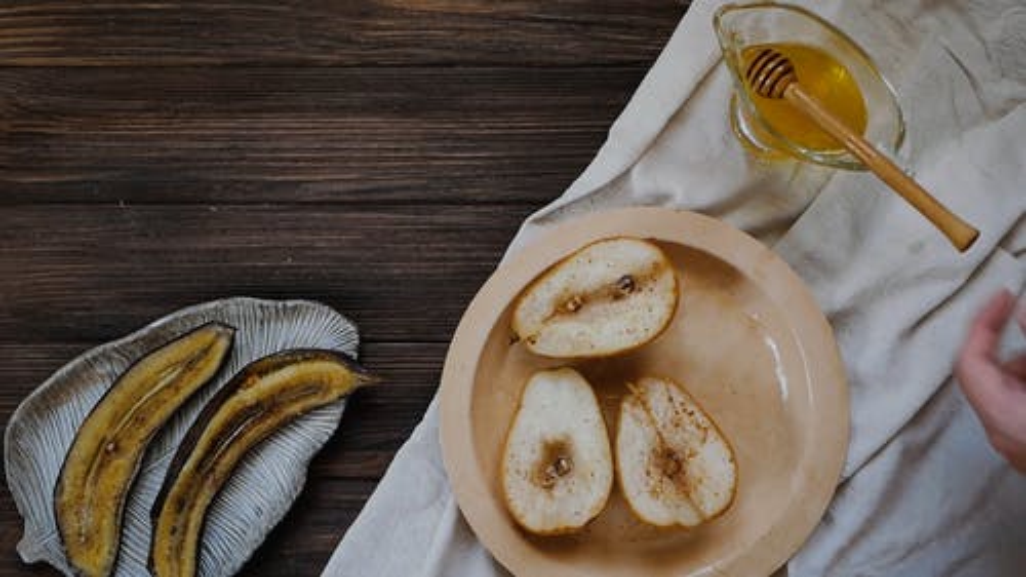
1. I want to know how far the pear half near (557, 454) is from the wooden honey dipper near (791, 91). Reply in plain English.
The pear half near (557, 454) and the wooden honey dipper near (791, 91) are 9.5 inches apart.
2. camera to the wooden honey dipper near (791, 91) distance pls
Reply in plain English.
Looking through the camera, the wooden honey dipper near (791, 91) is about 42.7 inches away.
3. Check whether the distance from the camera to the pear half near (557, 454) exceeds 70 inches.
No
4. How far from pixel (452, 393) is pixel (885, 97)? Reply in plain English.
Pixel (885, 97) and pixel (452, 393) are 11.7 inches apart.
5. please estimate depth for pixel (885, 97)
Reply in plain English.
The picture puts pixel (885, 97) at a depth of 43.5 inches.
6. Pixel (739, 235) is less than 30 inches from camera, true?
No
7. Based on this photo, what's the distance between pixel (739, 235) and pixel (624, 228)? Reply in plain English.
The estimated distance from pixel (624, 228) to pixel (739, 235) is 2.5 inches.
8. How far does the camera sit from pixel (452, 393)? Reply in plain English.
The picture puts pixel (452, 393) at a depth of 42.7 inches.
